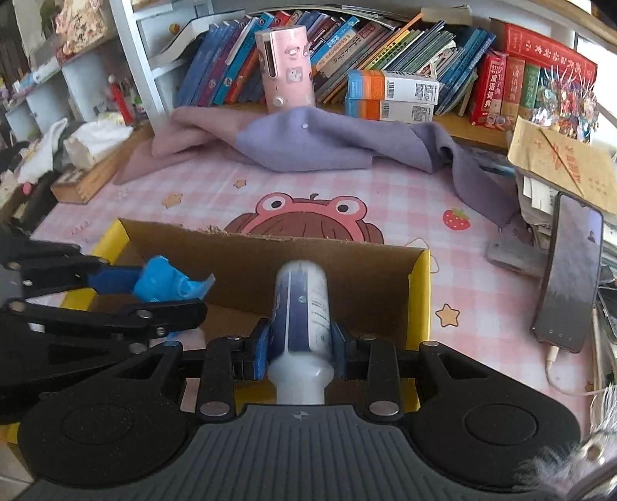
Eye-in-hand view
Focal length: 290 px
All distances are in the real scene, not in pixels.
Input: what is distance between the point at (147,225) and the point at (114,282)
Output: That's roughly 2.7 inches.
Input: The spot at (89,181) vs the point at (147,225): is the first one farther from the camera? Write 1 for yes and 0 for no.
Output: 1
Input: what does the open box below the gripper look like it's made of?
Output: cardboard
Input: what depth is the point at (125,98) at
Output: 26.5 inches from the camera.
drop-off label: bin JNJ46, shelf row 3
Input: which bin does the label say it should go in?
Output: bin JNJ46
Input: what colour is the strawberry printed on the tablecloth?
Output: The strawberry is red.
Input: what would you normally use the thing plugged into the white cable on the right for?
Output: It's a phone, normally used for calls, messages and apps.
